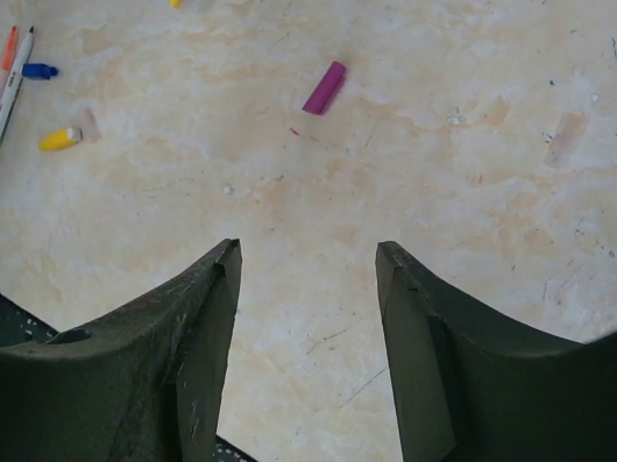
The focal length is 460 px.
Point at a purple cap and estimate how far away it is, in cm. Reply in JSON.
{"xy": [333, 80], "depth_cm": 32.2}
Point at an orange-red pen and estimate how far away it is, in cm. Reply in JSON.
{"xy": [9, 51], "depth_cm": 43.4}
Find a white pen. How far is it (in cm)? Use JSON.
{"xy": [14, 78], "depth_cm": 42.7}
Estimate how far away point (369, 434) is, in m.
0.29
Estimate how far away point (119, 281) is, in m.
0.36
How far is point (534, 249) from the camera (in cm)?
27.4
